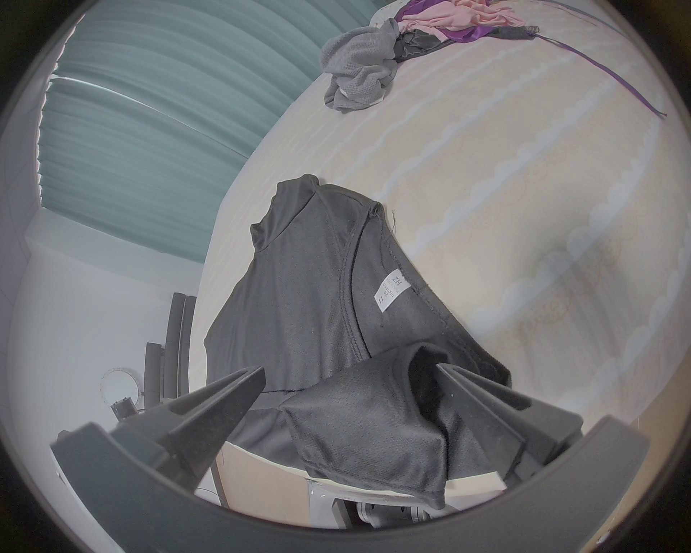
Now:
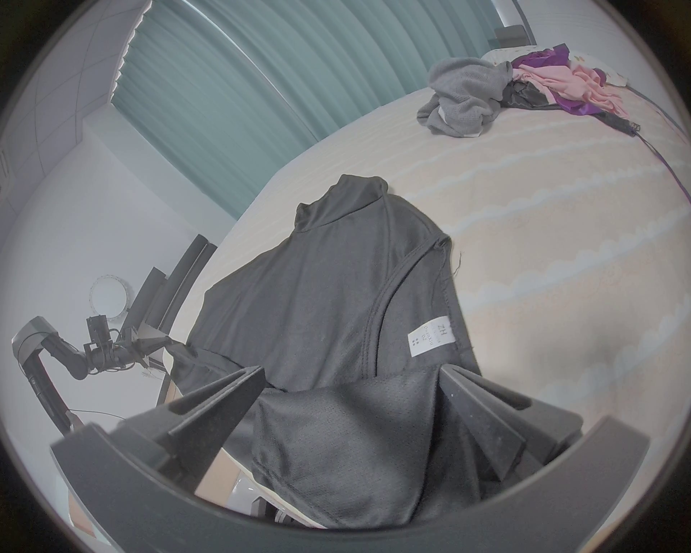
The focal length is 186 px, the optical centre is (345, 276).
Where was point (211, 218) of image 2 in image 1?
[179, 272]
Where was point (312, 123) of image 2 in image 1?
[237, 144]
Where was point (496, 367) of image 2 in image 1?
[453, 293]
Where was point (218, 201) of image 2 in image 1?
[179, 254]
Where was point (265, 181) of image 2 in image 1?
[214, 216]
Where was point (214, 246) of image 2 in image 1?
[193, 297]
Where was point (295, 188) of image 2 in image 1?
[242, 212]
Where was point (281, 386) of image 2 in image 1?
[297, 386]
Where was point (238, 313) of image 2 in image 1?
[239, 344]
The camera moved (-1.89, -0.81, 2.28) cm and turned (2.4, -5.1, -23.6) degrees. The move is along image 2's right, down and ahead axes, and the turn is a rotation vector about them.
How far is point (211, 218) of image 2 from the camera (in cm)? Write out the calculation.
Match in image 1: (179, 272)
Lens distortion: too large to triangulate
Depth ≈ 210.8 cm
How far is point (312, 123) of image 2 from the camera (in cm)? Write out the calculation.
Match in image 1: (237, 144)
Lens distortion: too large to triangulate
Depth ≈ 125.4 cm
